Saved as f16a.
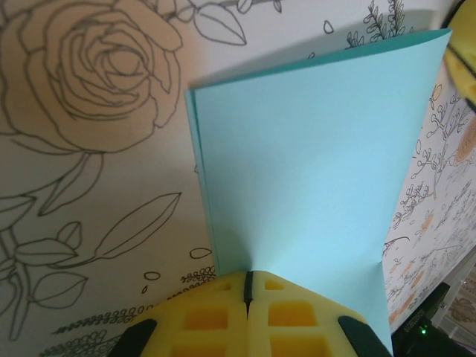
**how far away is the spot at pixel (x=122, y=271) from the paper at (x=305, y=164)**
approximately 0.054 m

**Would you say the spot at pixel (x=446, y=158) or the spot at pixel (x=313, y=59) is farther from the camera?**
the spot at pixel (x=446, y=158)

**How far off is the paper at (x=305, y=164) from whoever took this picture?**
approximately 0.083 m

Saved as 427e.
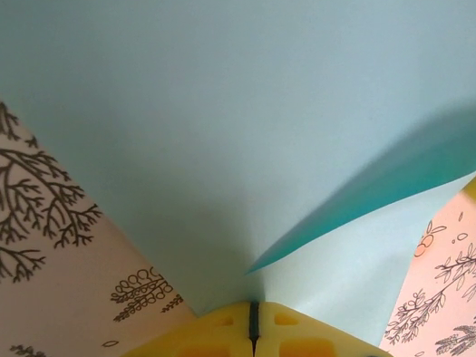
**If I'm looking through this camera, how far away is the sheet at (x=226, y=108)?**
approximately 0.069 m

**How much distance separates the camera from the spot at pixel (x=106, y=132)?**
approximately 0.062 m

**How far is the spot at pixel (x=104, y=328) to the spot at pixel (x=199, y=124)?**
approximately 0.049 m

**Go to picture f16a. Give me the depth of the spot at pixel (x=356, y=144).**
approximately 0.093 m

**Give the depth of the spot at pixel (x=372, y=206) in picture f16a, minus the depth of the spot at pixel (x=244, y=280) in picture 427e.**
0.037 m

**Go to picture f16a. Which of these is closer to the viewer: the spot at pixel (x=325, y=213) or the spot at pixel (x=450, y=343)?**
the spot at pixel (x=325, y=213)

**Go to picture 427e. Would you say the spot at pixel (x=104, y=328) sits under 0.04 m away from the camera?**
no

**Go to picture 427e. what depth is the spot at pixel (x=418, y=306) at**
approximately 0.125 m

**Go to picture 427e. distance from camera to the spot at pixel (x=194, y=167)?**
approximately 0.071 m

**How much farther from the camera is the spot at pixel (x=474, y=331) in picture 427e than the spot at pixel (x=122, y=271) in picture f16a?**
0.089 m

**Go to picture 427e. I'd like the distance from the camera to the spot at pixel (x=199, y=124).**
approximately 0.068 m

